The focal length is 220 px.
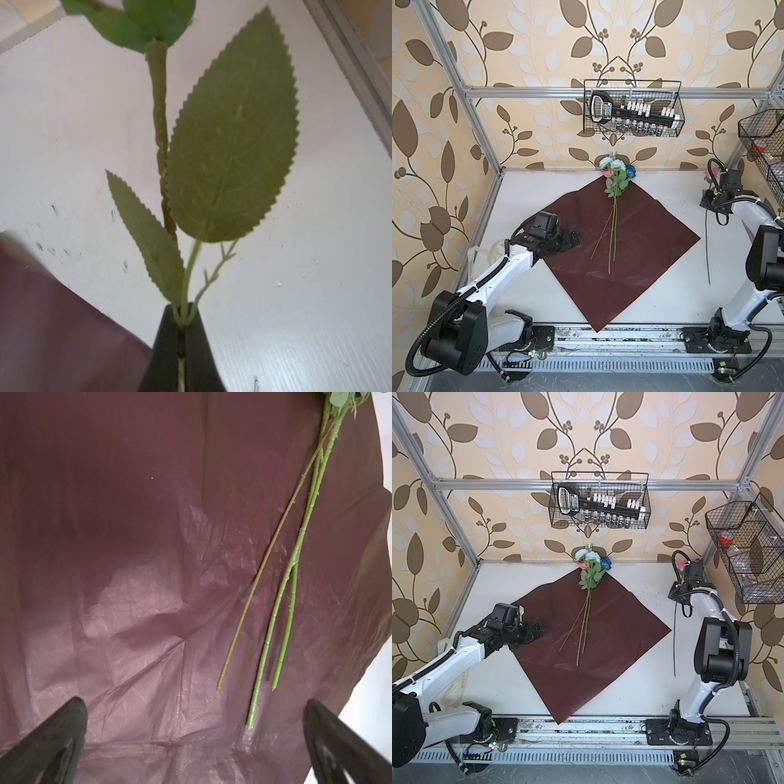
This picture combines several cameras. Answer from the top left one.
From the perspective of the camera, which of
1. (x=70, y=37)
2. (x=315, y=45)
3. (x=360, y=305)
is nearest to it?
(x=360, y=305)

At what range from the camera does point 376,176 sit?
0.193m

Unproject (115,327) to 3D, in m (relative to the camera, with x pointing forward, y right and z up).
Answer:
(0.194, -0.073, -0.110)

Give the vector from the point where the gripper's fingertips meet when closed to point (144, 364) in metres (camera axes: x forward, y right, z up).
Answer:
(0.094, -0.037, -0.088)

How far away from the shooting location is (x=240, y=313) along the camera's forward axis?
18.8 cm

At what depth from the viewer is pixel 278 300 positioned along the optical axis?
18.7 centimetres

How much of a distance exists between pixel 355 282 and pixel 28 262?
0.292 meters

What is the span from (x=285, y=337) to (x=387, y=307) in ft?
0.265

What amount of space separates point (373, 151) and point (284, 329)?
0.157 metres

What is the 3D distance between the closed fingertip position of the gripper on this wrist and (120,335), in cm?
13.4

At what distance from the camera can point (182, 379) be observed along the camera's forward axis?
0.066m

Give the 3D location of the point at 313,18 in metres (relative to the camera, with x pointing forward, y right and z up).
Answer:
(0.206, 0.106, 0.153)

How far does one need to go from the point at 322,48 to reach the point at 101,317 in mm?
303

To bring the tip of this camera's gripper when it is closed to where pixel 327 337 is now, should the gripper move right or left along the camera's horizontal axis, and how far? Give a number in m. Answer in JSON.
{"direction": "right", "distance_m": 0.111}

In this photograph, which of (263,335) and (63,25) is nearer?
(263,335)

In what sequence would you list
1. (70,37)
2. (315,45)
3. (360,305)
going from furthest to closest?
(70,37) > (315,45) > (360,305)

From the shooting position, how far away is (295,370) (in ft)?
0.598

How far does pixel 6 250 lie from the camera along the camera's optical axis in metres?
0.209

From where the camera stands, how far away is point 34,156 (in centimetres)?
21.6

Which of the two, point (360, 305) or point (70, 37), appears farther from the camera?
point (70, 37)

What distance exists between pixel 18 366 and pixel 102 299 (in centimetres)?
10.2

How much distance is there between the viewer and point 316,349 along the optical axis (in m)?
0.183

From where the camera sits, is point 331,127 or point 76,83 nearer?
point 331,127

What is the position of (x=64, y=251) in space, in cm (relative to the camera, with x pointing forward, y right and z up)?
(20.4, -12.7, -5.0)

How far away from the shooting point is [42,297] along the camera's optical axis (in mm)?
201

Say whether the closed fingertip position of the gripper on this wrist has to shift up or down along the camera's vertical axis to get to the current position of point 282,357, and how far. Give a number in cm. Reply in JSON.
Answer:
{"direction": "down", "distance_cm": 7.3}
